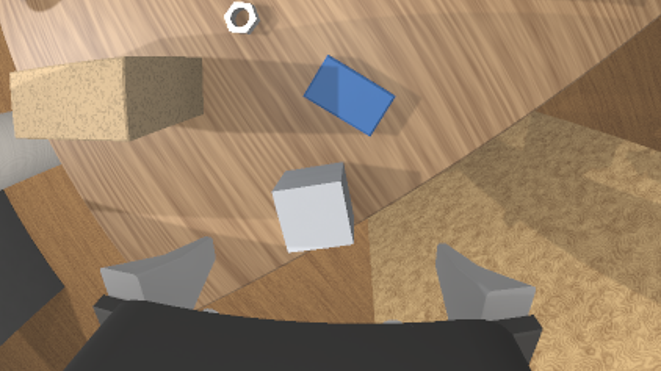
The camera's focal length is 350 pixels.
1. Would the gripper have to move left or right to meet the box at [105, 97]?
Left.
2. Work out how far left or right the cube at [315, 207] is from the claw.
Left by 0.9 centimetres.
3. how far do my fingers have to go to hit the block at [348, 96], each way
Right by 0.7 centimetres / up by 4.2 centimetres / forward by 7.9 centimetres.
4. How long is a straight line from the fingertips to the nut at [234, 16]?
13.6 centimetres.
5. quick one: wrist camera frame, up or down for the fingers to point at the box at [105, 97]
Up.
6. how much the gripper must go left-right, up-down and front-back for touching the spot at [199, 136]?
Left by 8.1 centimetres / up by 1.8 centimetres / forward by 9.2 centimetres.
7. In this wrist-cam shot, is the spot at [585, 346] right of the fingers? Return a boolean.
True
